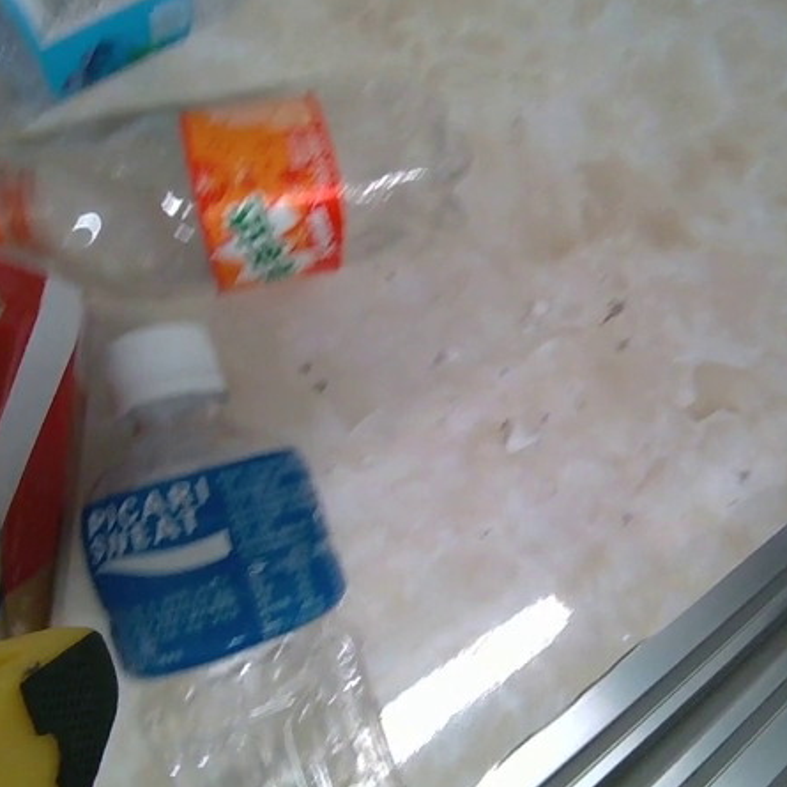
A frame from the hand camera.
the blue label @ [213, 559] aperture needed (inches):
2
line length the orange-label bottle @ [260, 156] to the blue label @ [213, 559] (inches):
4
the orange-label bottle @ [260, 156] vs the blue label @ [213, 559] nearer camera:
blue label
